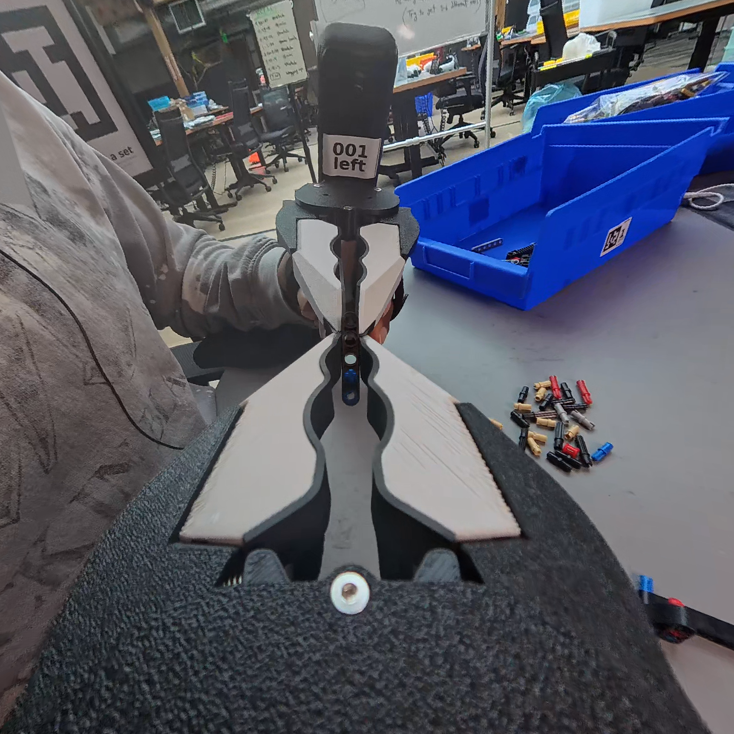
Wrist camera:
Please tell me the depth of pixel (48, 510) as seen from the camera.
18.5 cm
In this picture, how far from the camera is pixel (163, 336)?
64.2 cm
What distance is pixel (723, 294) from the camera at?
32.8 cm
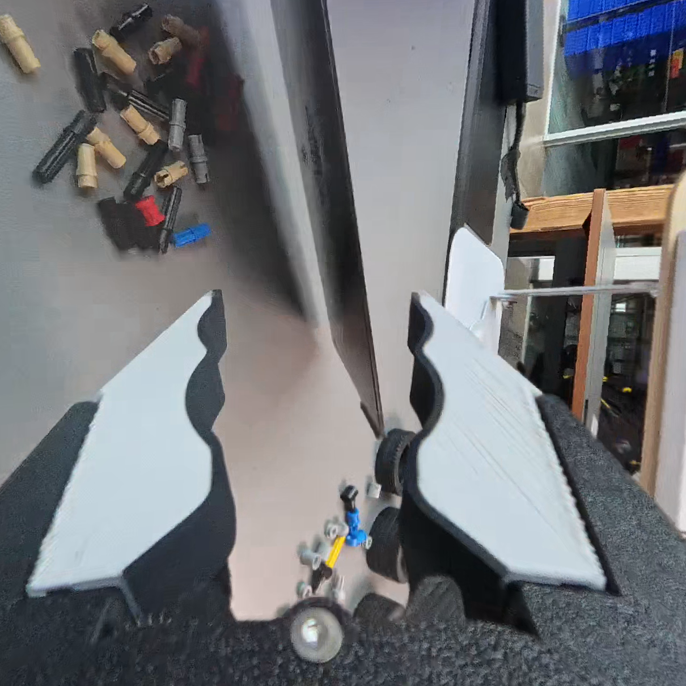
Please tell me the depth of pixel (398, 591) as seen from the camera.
34.2 cm
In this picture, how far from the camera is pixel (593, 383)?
166.2 cm
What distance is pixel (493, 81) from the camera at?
43.8 cm
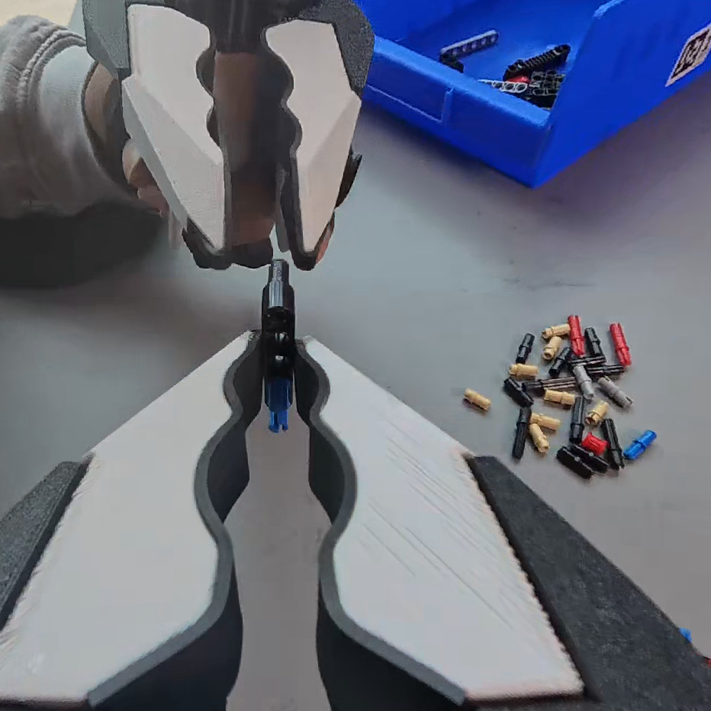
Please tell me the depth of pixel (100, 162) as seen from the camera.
30.0 cm
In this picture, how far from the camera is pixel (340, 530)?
8.7 cm
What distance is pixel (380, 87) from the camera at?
40.8 cm
